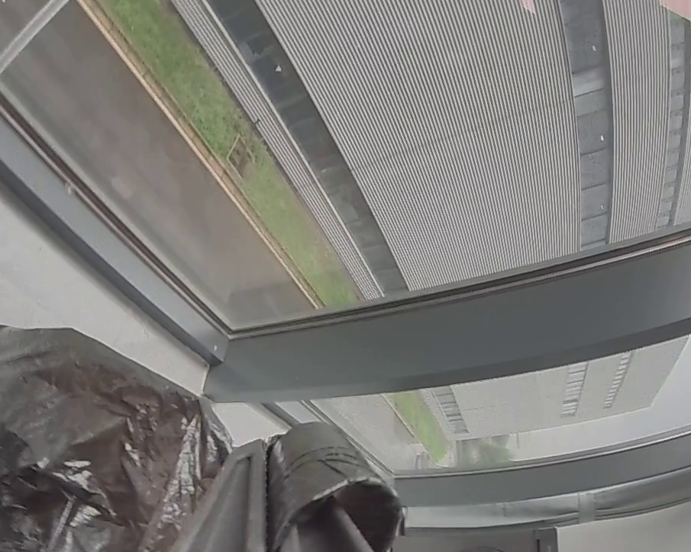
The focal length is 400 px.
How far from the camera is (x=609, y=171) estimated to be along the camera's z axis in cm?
56.8

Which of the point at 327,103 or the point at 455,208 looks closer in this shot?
the point at 327,103

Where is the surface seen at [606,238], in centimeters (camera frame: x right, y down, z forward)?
(47.8, -6.0, 67.3)

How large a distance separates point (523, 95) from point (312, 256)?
42.7 cm

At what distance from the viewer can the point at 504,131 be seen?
0.519 m

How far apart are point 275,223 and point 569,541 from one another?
2132mm

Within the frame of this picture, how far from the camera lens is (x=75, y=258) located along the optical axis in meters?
0.598

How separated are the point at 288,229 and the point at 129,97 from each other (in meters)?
0.331

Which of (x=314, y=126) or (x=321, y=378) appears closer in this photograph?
(x=314, y=126)

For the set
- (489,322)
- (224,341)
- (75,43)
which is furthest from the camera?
(224,341)

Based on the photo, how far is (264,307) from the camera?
0.845 metres

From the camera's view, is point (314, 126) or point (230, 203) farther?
point (230, 203)

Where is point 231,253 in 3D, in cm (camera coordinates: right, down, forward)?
(-21.0, -4.1, 71.5)

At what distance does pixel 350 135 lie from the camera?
52.4 cm

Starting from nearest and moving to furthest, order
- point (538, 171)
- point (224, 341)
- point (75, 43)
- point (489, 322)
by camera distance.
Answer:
1. point (75, 43)
2. point (538, 171)
3. point (489, 322)
4. point (224, 341)

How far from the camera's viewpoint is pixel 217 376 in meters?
0.871

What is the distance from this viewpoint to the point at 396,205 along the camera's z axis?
2.031 feet

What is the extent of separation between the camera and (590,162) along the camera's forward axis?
21.77 inches

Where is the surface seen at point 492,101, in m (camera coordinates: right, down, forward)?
(0.199, -0.222, 0.484)

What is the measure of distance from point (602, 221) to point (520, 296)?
19.8 centimetres

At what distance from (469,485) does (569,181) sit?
5.824ft

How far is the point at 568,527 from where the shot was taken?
1728 millimetres

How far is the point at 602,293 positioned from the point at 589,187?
0.643 ft
